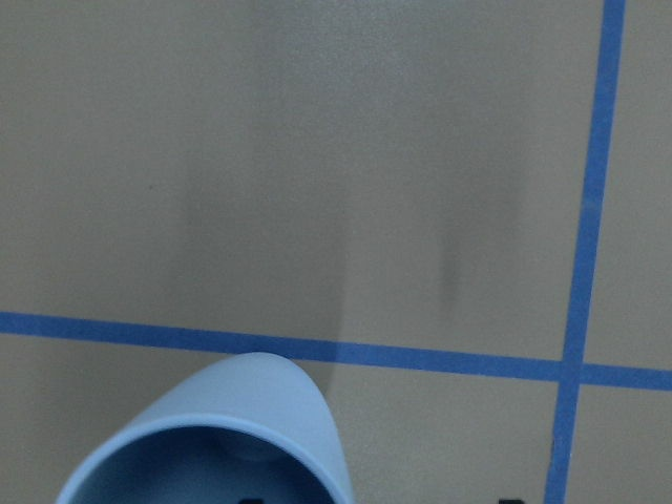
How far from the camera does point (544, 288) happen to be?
225 millimetres

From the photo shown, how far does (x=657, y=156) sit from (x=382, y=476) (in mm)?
196

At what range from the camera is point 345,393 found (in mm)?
225

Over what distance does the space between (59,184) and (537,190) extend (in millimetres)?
216

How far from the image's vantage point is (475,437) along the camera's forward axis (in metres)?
0.228

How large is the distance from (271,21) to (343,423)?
0.185 metres

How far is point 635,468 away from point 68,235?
0.287 metres

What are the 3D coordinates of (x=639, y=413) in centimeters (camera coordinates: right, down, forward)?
(14.5, 7.8, 23.0)

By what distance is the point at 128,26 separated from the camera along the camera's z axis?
0.212 m

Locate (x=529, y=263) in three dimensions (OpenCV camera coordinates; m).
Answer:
(0.089, 0.006, 0.224)

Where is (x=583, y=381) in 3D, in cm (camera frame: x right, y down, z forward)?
(11.7, 6.2, 22.8)

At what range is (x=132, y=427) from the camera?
5.39 inches

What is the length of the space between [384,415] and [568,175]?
13.9 centimetres

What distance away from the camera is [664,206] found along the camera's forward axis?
22.4 cm

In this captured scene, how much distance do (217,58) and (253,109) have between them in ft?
0.089

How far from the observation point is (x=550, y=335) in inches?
8.91

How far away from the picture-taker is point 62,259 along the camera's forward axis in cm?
21.7

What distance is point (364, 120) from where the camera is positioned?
21.8cm
